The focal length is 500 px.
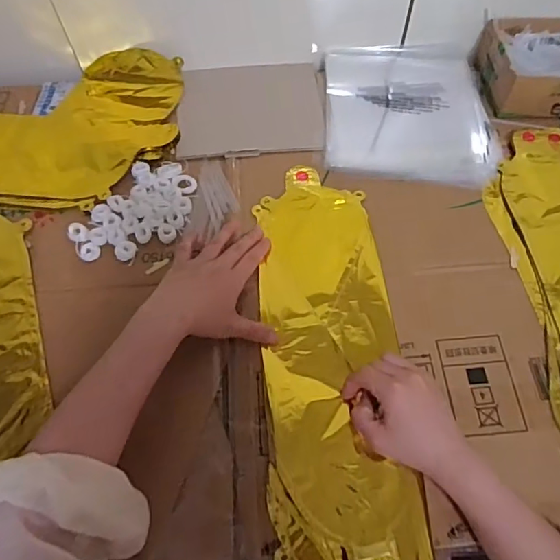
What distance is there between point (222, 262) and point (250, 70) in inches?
11.57

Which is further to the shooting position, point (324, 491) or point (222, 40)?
point (222, 40)

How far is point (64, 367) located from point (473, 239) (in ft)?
1.487

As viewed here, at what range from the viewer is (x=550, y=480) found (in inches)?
18.42

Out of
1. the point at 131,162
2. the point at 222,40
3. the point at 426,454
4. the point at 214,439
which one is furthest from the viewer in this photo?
the point at 222,40

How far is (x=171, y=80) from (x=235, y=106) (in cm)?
10.8

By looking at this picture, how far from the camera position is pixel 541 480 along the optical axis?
0.468m

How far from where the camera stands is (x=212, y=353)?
1.686ft

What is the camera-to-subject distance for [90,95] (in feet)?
2.187

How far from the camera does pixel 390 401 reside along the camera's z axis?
0.440 m

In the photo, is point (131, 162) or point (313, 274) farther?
point (131, 162)

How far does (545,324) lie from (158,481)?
0.404 meters

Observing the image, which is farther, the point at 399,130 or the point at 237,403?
the point at 399,130

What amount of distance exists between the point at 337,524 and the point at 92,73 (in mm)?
622

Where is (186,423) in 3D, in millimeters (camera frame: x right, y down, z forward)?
(-86, 127, 488)

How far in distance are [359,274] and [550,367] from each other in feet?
0.679

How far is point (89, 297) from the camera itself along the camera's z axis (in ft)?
1.762

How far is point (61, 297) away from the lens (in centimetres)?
53.3

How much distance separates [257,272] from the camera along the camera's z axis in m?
0.544

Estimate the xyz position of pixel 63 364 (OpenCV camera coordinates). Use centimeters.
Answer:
(-20.9, 7.6, 50.7)

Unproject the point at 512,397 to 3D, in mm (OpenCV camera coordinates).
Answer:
(225, 108, 494)

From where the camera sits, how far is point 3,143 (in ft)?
2.068

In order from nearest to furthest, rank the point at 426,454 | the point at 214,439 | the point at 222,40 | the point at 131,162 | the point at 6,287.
the point at 426,454 < the point at 214,439 < the point at 6,287 < the point at 131,162 < the point at 222,40
